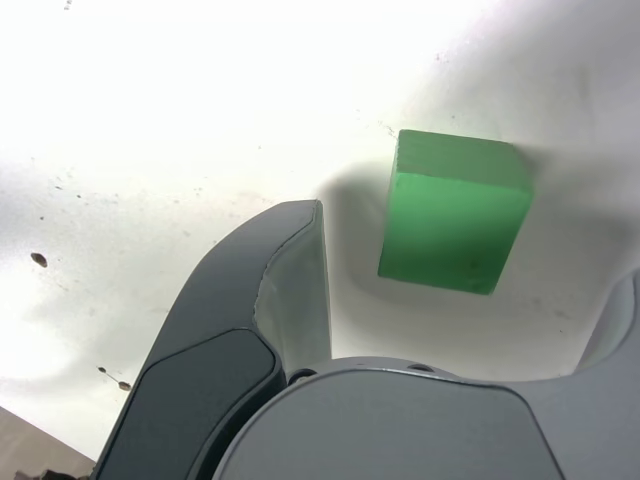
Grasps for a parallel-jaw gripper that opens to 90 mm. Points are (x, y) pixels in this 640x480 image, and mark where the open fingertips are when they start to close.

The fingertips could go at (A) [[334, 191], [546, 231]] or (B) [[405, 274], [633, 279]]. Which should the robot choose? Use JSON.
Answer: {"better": "A", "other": "slips"}

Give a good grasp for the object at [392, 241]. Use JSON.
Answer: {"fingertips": [[331, 178], [575, 190]]}

